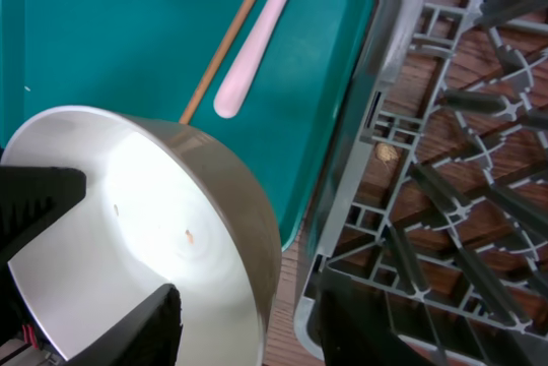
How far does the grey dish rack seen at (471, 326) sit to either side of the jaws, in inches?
right by 6.7 in

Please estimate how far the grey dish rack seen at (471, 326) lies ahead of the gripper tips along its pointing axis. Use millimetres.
112 mm

